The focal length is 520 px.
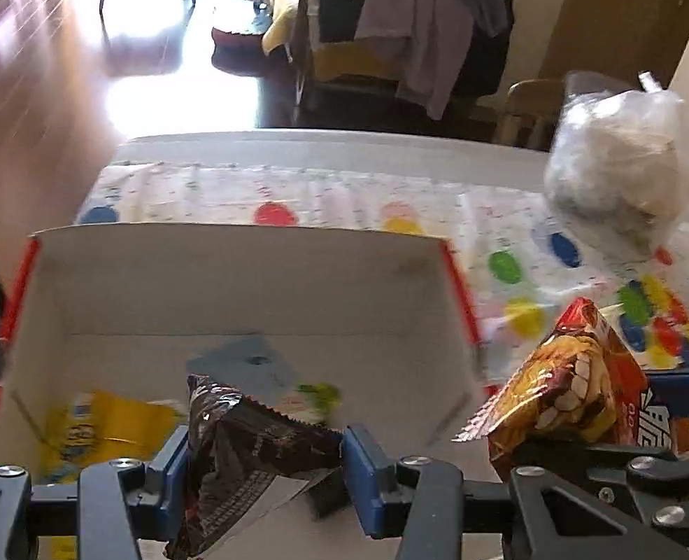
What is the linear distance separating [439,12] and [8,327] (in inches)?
73.77

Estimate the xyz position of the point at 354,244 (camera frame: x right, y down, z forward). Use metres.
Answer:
(0.007, -0.024, 0.354)

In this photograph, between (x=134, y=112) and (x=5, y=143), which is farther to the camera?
(x=134, y=112)

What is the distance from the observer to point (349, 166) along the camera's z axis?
590 mm

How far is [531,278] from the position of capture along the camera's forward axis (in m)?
0.52

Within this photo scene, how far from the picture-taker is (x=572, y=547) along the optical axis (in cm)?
6.5

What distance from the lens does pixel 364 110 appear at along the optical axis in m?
2.09

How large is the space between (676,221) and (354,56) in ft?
5.31

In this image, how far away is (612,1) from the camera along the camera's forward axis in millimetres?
1974

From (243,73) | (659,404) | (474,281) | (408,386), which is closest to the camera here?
(659,404)

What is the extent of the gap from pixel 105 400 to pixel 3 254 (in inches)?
56.74

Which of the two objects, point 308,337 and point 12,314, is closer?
point 12,314

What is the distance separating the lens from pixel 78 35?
254.8 cm

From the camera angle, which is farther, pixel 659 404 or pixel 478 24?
pixel 478 24

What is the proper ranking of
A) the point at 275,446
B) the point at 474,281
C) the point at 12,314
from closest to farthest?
the point at 275,446
the point at 12,314
the point at 474,281

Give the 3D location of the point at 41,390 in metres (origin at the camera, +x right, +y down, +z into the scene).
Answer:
(-0.197, 0.072, 0.297)

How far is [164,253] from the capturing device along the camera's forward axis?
1.098 feet

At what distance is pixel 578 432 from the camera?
0.481ft

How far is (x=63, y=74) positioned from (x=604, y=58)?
267.6cm

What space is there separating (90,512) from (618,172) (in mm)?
604

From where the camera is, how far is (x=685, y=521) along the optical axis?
3.44 inches

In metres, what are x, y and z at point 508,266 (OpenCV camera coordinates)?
(0.169, -0.015, 0.524)

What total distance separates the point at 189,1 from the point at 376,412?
350.2 cm
